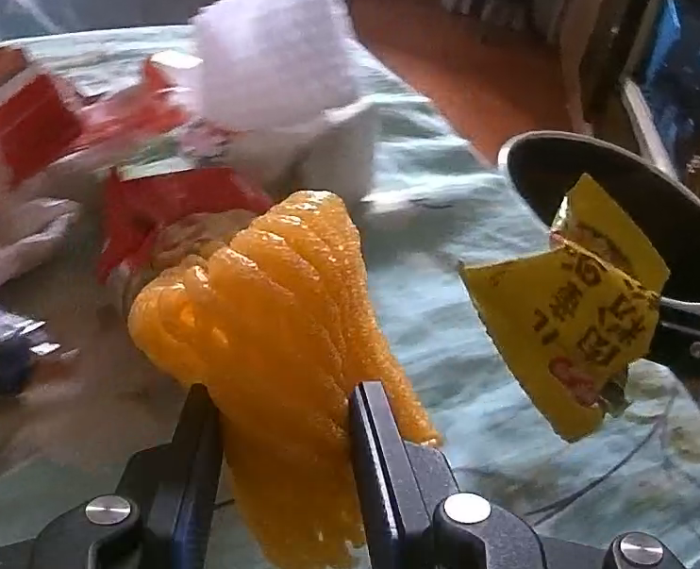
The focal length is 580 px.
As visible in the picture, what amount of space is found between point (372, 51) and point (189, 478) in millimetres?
1857

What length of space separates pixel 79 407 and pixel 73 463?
0.023 m

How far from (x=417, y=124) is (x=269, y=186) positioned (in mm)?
170

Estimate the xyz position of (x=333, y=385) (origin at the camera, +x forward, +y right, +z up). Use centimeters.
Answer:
(11.2, -0.3, -1.9)

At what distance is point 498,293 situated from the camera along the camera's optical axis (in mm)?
175

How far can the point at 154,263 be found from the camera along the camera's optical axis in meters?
0.197

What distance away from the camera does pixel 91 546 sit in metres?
0.065

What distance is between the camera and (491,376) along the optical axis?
0.236 metres

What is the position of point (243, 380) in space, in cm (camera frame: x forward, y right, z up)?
(10.5, -1.9, -1.8)

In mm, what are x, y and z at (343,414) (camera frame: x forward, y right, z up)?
(111, -1, -25)

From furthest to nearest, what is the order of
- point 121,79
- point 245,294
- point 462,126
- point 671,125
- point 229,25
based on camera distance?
point 462,126
point 671,125
point 121,79
point 229,25
point 245,294

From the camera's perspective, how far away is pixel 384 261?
0.897ft

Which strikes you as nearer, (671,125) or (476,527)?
(476,527)

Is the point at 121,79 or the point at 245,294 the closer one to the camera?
the point at 245,294

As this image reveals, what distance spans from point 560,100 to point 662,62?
883 millimetres

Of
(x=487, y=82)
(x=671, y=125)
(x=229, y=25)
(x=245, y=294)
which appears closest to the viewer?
(x=245, y=294)

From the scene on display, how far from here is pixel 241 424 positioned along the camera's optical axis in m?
0.106

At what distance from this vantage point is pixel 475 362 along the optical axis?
0.786 ft

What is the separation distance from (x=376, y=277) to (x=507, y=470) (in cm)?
10.5

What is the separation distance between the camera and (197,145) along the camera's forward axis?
0.841 feet

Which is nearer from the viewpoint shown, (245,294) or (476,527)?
(476,527)

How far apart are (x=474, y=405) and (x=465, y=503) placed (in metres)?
0.149

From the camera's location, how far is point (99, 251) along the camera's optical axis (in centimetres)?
23.9
